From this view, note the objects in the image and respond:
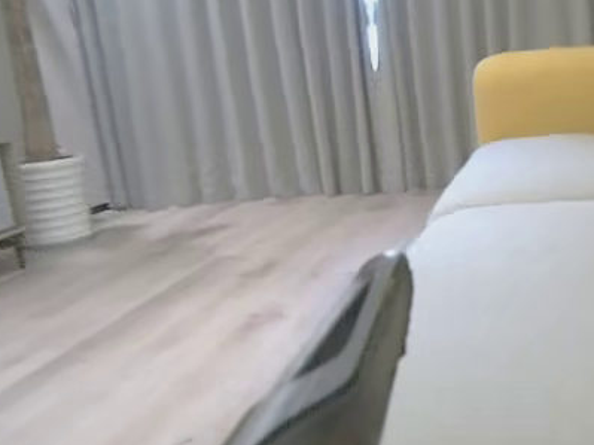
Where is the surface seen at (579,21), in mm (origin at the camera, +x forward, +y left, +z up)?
(3312, -1303, 974)

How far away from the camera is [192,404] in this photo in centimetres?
173.5

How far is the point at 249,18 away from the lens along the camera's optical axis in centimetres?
384.7

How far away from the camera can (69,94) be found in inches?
159.83

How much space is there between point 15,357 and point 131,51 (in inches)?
86.26

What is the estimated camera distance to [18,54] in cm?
349.6

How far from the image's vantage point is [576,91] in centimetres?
257.9

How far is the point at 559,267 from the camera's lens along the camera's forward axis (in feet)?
3.443

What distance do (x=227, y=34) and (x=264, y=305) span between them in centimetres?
199.1

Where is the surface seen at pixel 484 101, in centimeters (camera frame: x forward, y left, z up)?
(277.5, -69.4, 46.7)

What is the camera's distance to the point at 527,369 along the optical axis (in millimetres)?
736

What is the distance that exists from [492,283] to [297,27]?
9.717 ft

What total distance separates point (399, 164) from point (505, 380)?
3.078 meters

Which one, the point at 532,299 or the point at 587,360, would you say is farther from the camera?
the point at 532,299

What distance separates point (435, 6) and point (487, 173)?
1811mm

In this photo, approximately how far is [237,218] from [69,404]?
72.68 inches

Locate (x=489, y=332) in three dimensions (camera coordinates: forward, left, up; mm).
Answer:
(851, -218, -132)

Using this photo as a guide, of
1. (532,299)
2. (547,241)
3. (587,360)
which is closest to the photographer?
(587,360)

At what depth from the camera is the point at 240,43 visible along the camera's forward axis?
388.8 centimetres

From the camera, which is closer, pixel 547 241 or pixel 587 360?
pixel 587 360

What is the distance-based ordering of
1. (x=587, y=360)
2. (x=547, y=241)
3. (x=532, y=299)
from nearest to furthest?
(x=587, y=360) → (x=532, y=299) → (x=547, y=241)

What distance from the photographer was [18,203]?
10.506ft
